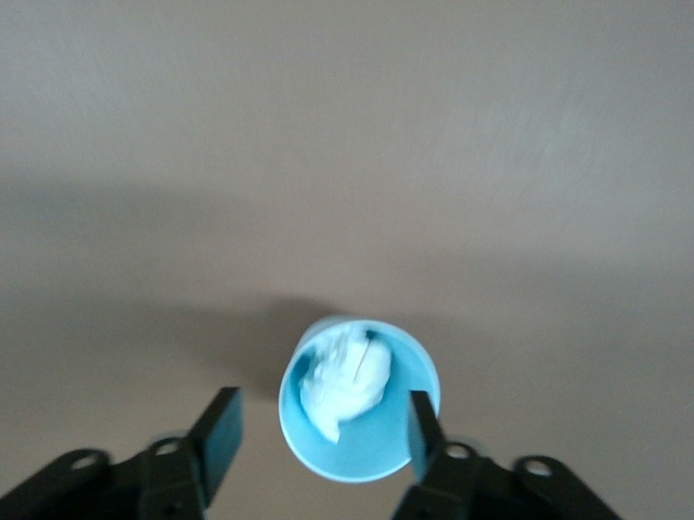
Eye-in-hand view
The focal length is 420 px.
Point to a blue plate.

I can't see the blue plate here.

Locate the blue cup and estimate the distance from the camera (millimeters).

column 374, row 442, 232 millimeters

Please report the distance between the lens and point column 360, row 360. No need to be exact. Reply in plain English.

I'd say 234 millimeters.

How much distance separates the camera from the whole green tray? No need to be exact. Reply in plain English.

I can't tell, because I don't see any whole green tray.

